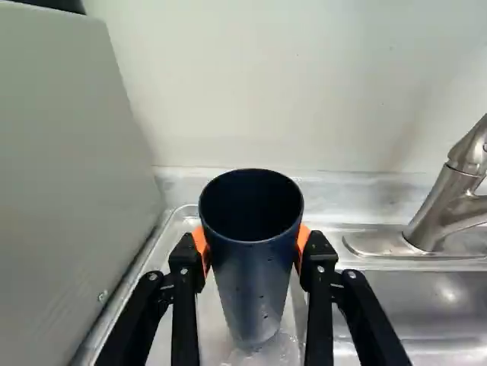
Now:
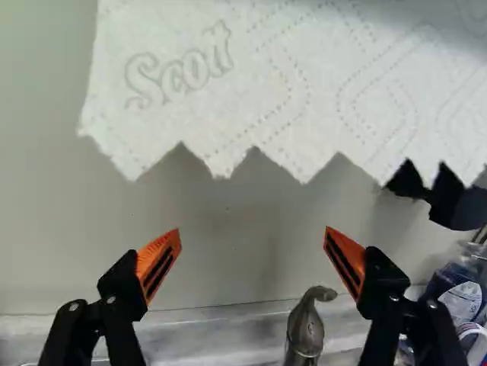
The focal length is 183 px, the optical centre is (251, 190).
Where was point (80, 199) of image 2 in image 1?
[257, 35]
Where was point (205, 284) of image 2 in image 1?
[340, 145]
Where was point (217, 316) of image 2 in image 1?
[345, 176]
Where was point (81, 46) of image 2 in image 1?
out of view
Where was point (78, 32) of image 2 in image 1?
out of view
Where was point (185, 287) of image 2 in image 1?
[321, 146]
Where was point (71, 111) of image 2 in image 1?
out of view
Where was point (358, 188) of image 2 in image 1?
out of view
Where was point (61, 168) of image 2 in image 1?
out of view
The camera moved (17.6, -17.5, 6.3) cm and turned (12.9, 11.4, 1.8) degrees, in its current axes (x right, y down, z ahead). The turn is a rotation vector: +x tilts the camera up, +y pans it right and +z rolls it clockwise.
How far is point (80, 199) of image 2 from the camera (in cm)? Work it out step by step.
Match in image 1: (257, 35)
Lens distortion: small
Without the rotation = (257, 35) rotated by (-12.9, -11.4, -1.8) degrees = (218, 94)
Shift in x = 218 − 80 = 138 px
Pixels from centre = 218 − 251 = -33 px
Depth = (focal length × move right − pixels from centre × move ahead) / shift = (183 × 17.6 − (-33) × 6.3) / 138 = (3220.8 − (-207.9)) / 138 = 3428.7 / 138 = 24.8 cm
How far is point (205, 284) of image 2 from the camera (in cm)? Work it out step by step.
Match in image 1: (340, 145)
Lens distortion: small
Without the rotation = (340, 145) rotated by (-12.9, -11.4, -1.8) degrees = (296, 187)
Shift in y = 187 − 284 = -97 px
Pixels from centre = 187 − 190 = -3 px
Depth = (focal length × move down − pixels from centre × move ahead) / shift = (183 × (-17.5) − (-3) × 6.3) / (-97) = (-3202.5 − (-18.9)) / (-97) = -3183.6 / (-97) = 32.8 cm
